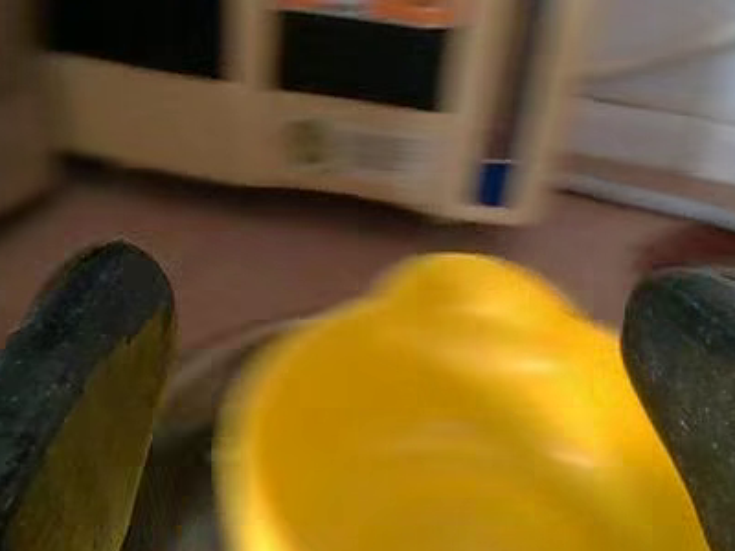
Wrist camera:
Q1. Of the point at 734,408 and the point at 223,243, which lies nearer to the camera? Use a full sentence.
A1. In the comparison between the point at 734,408 and the point at 223,243, the closer to the camera is the point at 734,408.

Q2. What's the distance from my viewpoint to the point at 513,131? Tell me briefly.
A2. The point at 513,131 is at a depth of 29.1 centimetres.

Q3. Give the depth of the point at 45,13 relative to the camera. Use a full sentence.
A3. Looking through the camera, the point at 45,13 is about 28.9 centimetres away.

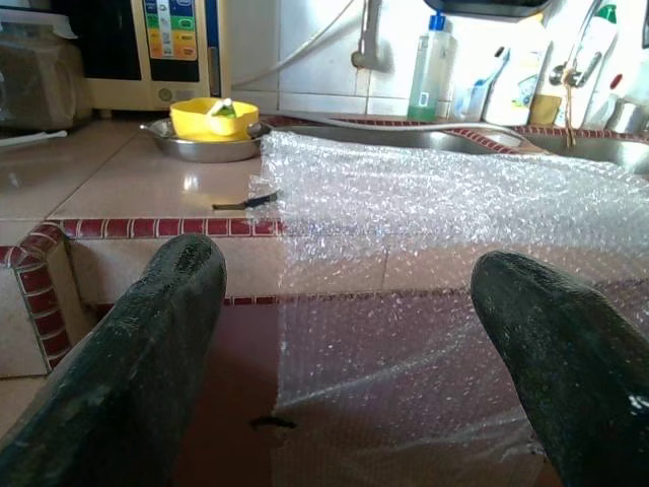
Q4. Of the point at 635,159 and the point at 303,51, which lies nearer to the camera? Use a full sentence.
A4. In the comparison between the point at 635,159 and the point at 303,51, the closer to the camera is the point at 303,51.

Q5. What's the distance from my viewpoint to the point at 378,336? Tell me briefly.
A5. The point at 378,336 is at a depth of 43.2 centimetres.

Q6. Give the depth of the point at 555,360 relative to the camera. Use a full sentence.
A6. Looking through the camera, the point at 555,360 is about 6.8 centimetres away.

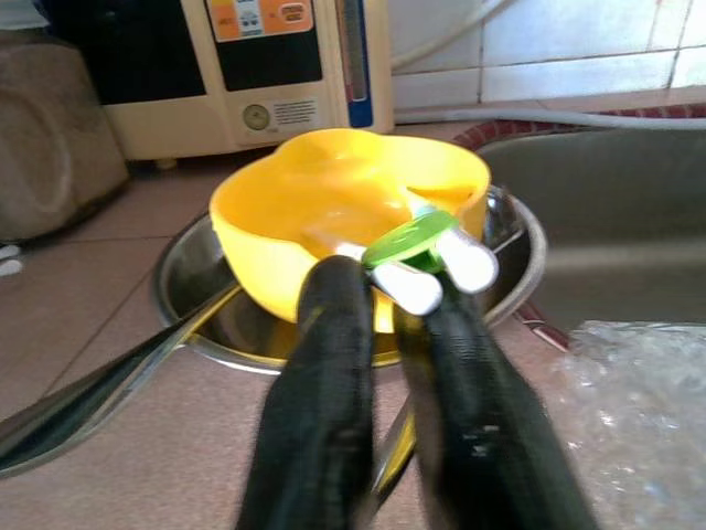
Q7. Of the point at 424,275 and the point at 634,129, which lies nearer to the camera? Use a full sentence.
A7. In the comparison between the point at 424,275 and the point at 634,129, the closer to the camera is the point at 424,275.

Q8. What's the distance from my viewpoint to the point at 209,70? Tell me briefly.
A8. The point at 209,70 is at a depth of 31.4 centimetres.

Q9. Give the depth of the point at 32,336 relative to the camera. Use a full sentence.
A9. Looking through the camera, the point at 32,336 is about 21.1 centimetres away.

